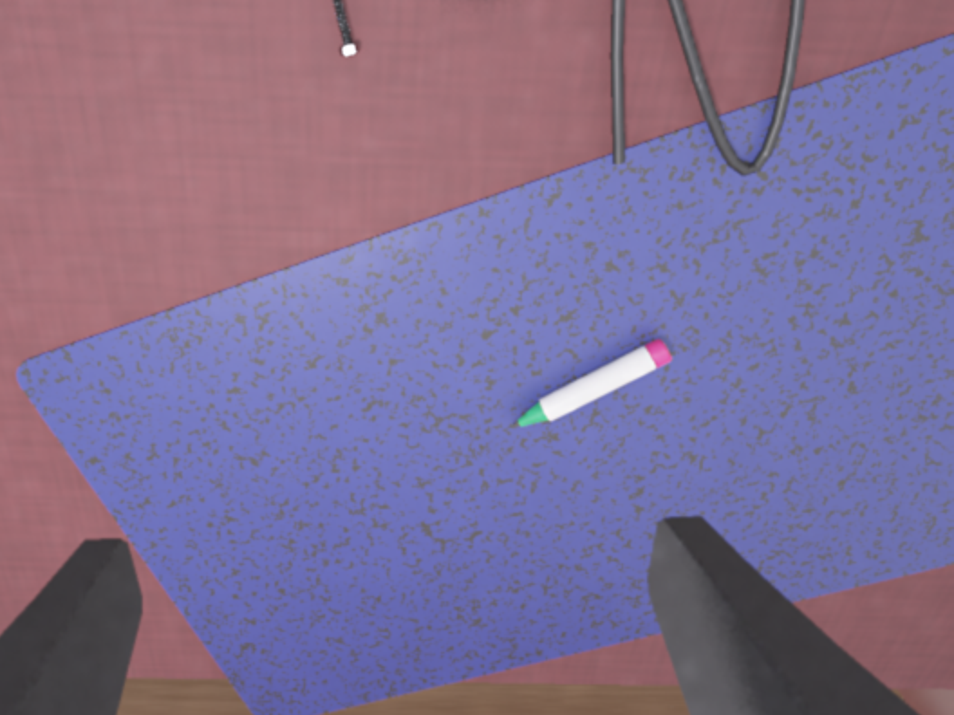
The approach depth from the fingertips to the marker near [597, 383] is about 27 centimetres.
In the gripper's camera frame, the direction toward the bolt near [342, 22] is up.
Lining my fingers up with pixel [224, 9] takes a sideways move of 6 centimetres to the left.
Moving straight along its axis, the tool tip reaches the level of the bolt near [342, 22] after 28 centimetres.
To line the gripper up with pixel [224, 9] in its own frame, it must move 6 centimetres up.
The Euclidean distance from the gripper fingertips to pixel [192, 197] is 30 centimetres.
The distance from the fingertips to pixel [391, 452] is 33 centimetres.
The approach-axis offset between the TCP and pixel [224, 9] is 28 centimetres.
